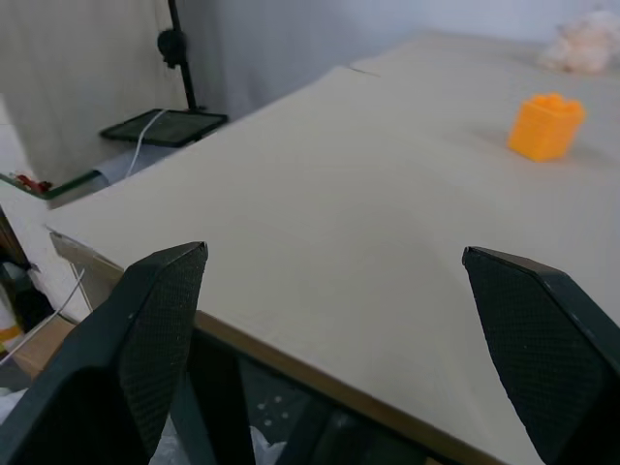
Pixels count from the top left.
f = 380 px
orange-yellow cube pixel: (546, 126)
